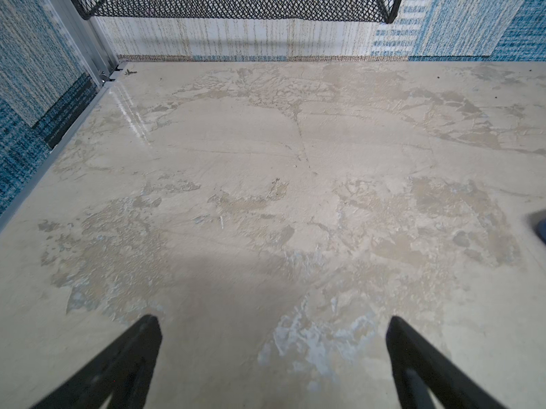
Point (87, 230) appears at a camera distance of 19 cm.
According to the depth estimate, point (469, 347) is 14 cm from the camera.
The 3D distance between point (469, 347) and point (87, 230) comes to 28 cm.
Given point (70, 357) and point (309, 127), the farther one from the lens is point (309, 127).
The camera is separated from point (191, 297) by 16 cm.
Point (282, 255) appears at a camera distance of 18 cm.
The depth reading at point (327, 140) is 24 cm.
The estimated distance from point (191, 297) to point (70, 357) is 7 cm.
